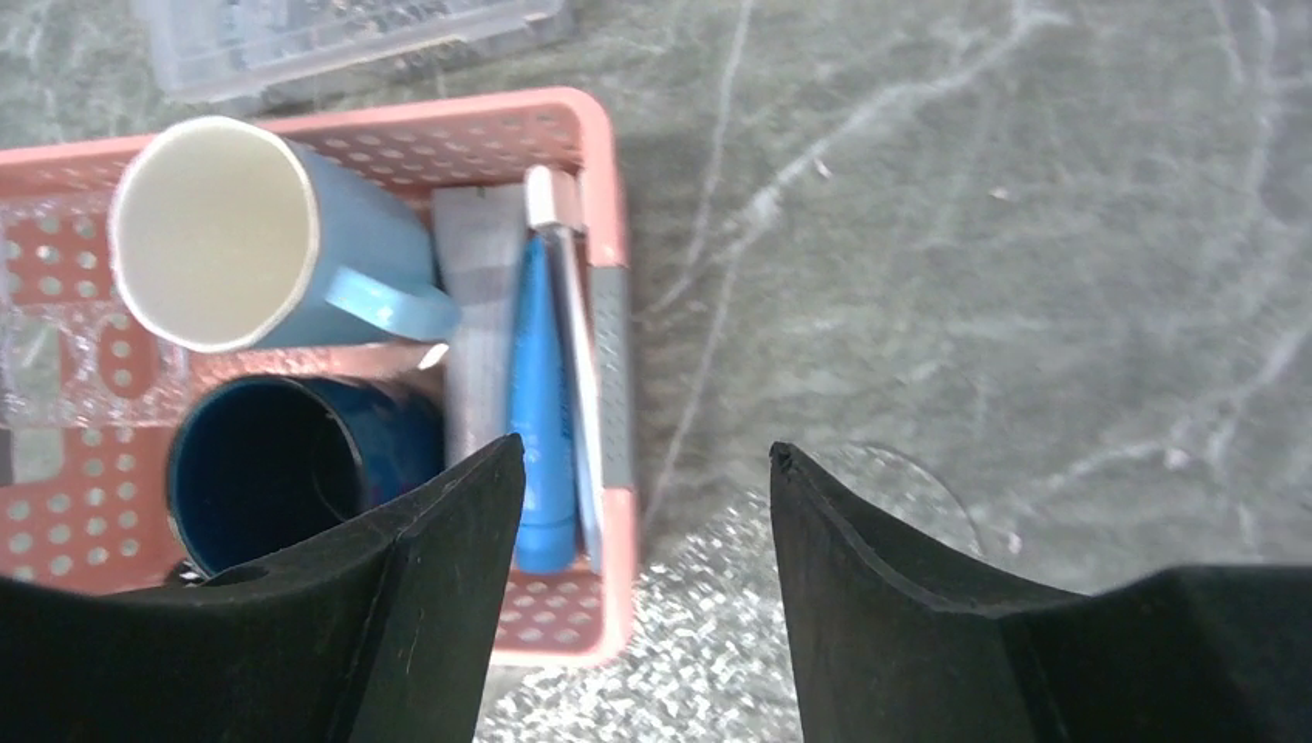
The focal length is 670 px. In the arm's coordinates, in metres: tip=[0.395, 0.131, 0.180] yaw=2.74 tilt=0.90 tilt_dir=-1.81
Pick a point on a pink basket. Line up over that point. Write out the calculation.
Pink basket: pixel (88, 542)
Spot straight below the gripper: (729, 413)
Gap right in the picture ≈ -0.309 m
Gap up in the picture ≈ -0.063 m
Picture right, in the arm's axes = (cos(yaw), sin(yaw)) = (cos(2.74), sin(2.74)) = (-0.920, 0.391)
Picture up, in the arm's axes = (-sin(yaw), cos(yaw)) = (-0.391, -0.920)
Move = gap right × picture right + gap up × picture up = -0.309 × (-0.920, 0.391) + (-0.063) × (-0.391, -0.920) = (0.309, -0.063) m
Target = tip + move = (0.395, 0.131) + (0.309, -0.063) = (0.704, 0.068) m
Distance to move = √(0.309² + (-0.063)²) = 0.315 m
Lined up before the move (within 0.02 m)? 0.315 ≥ 0.02, so no
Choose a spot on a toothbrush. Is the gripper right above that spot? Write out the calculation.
Toothbrush: pixel (548, 184)
Spot straight below the gripper: (729, 413)
Gap right in the picture ≈ -0.071 m
Gap up in the picture ≈ 0.099 m
Picture right, in the arm's axes = (cos(yaw), sin(yaw)) = (cos(2.74), sin(2.74)) = (-0.920, 0.391)
Picture up, in the arm's axes = (-sin(yaw), cos(yaw)) = (-0.391, -0.920)
Move = gap right × picture right + gap up × picture up = -0.071 × (-0.920, 0.391) + 0.099 × (-0.391, -0.920) = (0.027, -0.119) m
Target = tip + move = (0.395, 0.131) + (0.027, -0.119) = (0.422, 0.012) m
Distance to move = √(0.027² + (-0.119)²) = 0.122 m
Lined up (within 0.02 m)? 0.122 ≥ 0.02, so no
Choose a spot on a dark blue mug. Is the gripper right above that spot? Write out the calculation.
Dark blue mug: pixel (297, 449)
Spot straight below the gripper: (729, 413)
Gap right in the picture ≈ -0.200 m
Gap up in the picture ≈ -0.017 m
Picture right, in the arm's axes = (cos(yaw), sin(yaw)) = (cos(2.74), sin(2.74)) = (-0.920, 0.391)
Picture up, in the arm's axes = (-sin(yaw), cos(yaw)) = (-0.391, -0.920)
Move = gap right × picture right + gap up × picture up = -0.200 × (-0.920, 0.391) + (-0.017) × (-0.391, -0.920) = (0.191, -0.063) m
Target = tip + move = (0.395, 0.131) + (0.191, -0.063) = (0.586, 0.068) m
Distance to move = √(0.191² + (-0.063)²) = 0.201 m
Lined up (within 0.02 m)? 0.201 ≥ 0.02, so no
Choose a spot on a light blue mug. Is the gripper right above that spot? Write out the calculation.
Light blue mug: pixel (271, 256)
Spot straight below the gripper: (729, 413)
Gap right in the picture ≈ -0.172 m
Gap up in the picture ≈ 0.066 m
Picture right, in the arm's axes = (cos(yaw), sin(yaw)) = (cos(2.74), sin(2.74)) = (-0.920, 0.391)
Picture up, in the arm's axes = (-sin(yaw), cos(yaw)) = (-0.391, -0.920)
Move = gap right × picture right + gap up × picture up = -0.172 × (-0.920, 0.391) + 0.066 × (-0.391, -0.920) = (0.132, -0.128) m
Target = tip + move = (0.395, 0.131) + (0.132, -0.128) = (0.527, 0.003) m
Distance to move = √(0.132² + (-0.128)²) = 0.184 m
Lined up (within 0.02 m)? 0.184 ≥ 0.02, so no
